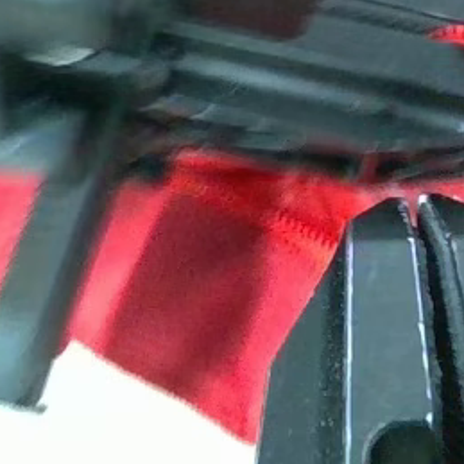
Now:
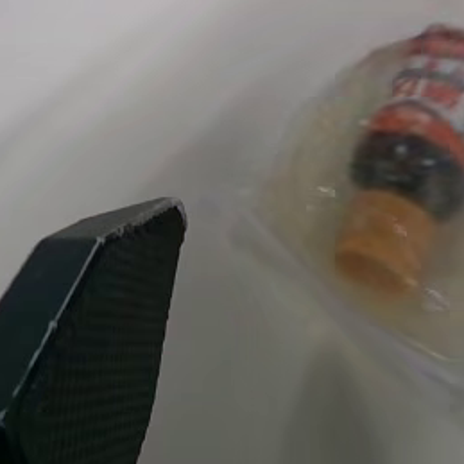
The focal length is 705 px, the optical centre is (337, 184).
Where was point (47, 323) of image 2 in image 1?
on the gripper
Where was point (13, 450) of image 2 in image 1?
on the gripper
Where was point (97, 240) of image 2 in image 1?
on the gripper
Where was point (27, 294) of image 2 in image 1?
on the gripper
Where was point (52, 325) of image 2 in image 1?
on the gripper
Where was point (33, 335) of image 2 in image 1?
on the gripper
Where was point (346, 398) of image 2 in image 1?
out of view
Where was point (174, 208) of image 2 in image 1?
on the gripper
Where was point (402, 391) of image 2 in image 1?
out of view
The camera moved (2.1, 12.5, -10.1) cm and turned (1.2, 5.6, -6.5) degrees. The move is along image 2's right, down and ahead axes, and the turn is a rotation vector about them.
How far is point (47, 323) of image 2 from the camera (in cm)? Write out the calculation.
Match in image 1: it moves with the camera, so can't triangulate
Depth by eye ≈ 6.2 cm
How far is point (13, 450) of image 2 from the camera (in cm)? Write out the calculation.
Match in image 1: it moves with the camera, so can't triangulate
Depth by eye ≈ 5.7 cm
